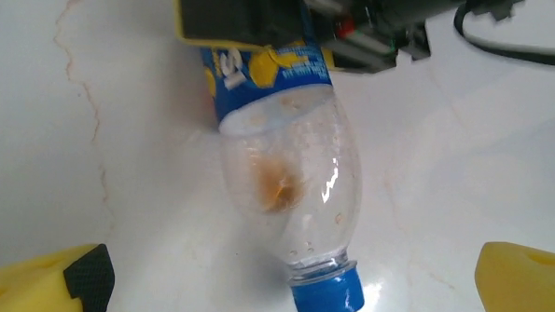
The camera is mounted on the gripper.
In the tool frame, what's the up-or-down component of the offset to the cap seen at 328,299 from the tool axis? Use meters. 0.057 down
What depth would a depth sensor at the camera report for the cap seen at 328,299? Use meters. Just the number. 0.150
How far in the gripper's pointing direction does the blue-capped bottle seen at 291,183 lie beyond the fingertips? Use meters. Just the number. 0.054
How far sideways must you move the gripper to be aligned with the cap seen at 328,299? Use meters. 0.015 to the right
